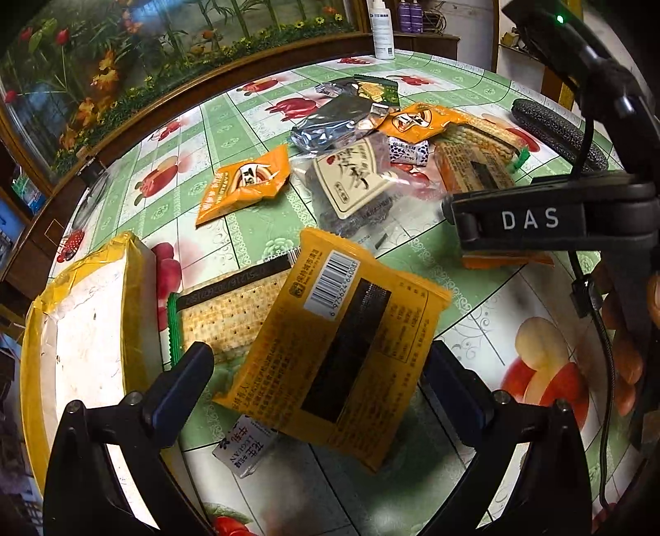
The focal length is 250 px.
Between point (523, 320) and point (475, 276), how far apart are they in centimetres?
4.1

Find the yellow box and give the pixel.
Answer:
[83,330]

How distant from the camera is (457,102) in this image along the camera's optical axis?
9.74 inches

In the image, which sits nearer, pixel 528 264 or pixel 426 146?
pixel 528 264

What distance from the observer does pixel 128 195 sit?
269 mm

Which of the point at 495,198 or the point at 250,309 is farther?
the point at 250,309

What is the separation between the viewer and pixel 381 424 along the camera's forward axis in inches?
3.35

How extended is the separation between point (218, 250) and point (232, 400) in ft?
0.385

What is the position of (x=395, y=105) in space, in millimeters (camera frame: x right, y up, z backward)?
(82, 173, -217)

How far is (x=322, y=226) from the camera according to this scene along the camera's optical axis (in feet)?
0.543

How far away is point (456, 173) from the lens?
0.484 ft

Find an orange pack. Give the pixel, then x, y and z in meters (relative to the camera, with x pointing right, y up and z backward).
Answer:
(338, 351), at (0.008, -0.031, -0.094)

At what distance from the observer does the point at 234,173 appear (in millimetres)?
192

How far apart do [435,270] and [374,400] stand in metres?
0.084

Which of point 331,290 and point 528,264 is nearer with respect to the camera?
point 331,290

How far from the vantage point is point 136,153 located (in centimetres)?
36.0

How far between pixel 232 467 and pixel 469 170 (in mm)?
228

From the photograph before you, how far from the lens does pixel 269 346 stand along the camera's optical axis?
9.5cm

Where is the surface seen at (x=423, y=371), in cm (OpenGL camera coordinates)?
(4.8, -4.6, -10.2)
